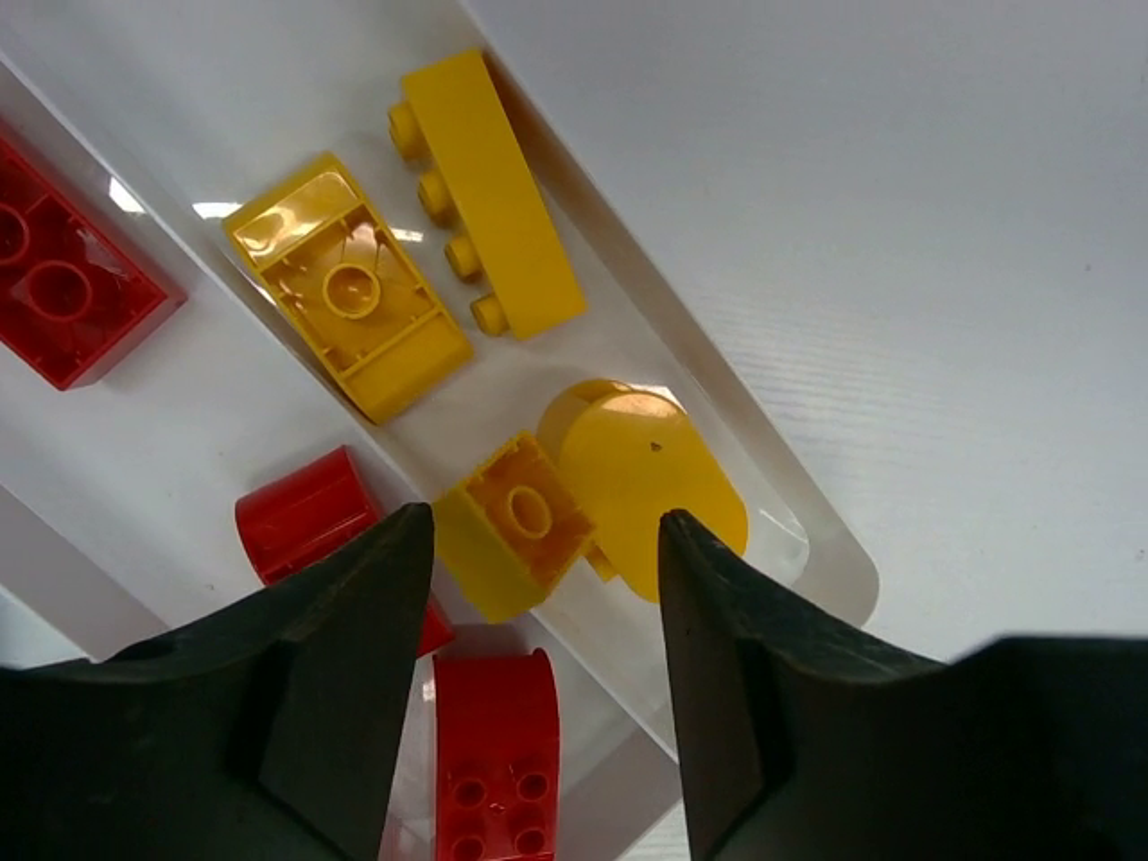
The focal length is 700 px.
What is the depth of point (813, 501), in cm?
20.2
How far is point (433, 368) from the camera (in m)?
0.172
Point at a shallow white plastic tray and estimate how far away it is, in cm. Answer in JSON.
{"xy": [205, 103], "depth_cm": 16.7}
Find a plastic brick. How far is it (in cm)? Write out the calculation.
Pixel: (452, 121)
Edge pixels: (425, 69), (536, 332)
Apparent span = √((536 - 425)² + (332 - 69)²) = 285 px
True span ≈ 6.2 cm
Distance from the camera = focal length × true span / apparent span = 700 × 6.2 / 285 = 15.2 cm
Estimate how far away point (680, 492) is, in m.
0.179
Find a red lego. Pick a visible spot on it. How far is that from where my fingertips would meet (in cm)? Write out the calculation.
Where the fingertips would meet: at (540, 521), depth ≈ 14.9 cm
Red lego: at (495, 704), depth ≈ 17.8 cm
Ahead = object depth - fingertip depth = 17.8 - 14.9 = 2.9 cm
Right of the fingertips ≈ -1.3 cm
Down from the fingertips ≈ 5.0 cm
Straight-line distance = √(ahead² + right² + down²) = √(2.9² + (-1.3)² + 5.0²) = 5.9 cm
